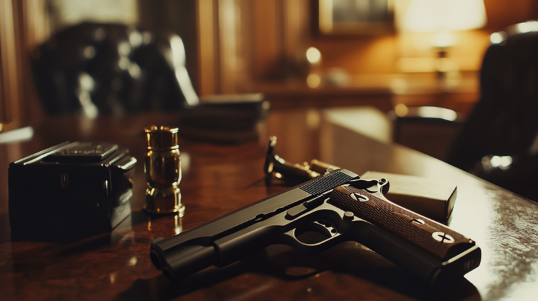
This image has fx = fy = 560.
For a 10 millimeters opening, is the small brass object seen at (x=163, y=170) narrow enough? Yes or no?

No

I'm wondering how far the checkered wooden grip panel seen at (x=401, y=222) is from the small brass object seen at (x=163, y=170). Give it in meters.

The segment joining the small brass object seen at (x=163, y=170) and the checkered wooden grip panel seen at (x=401, y=222) has a length of 0.199 meters.

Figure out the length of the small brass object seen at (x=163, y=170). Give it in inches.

Tip to tip, the small brass object seen at (x=163, y=170) measures about 2.8 inches.

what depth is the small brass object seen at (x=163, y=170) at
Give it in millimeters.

Relative to the camera, the small brass object seen at (x=163, y=170) sits at a depth of 456 millimeters.

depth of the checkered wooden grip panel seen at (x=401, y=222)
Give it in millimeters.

The checkered wooden grip panel seen at (x=401, y=222) is at a depth of 364 millimeters.

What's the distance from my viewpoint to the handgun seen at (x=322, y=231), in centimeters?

The estimated depth of the handgun seen at (x=322, y=231) from the camera is 38.2 centimeters.

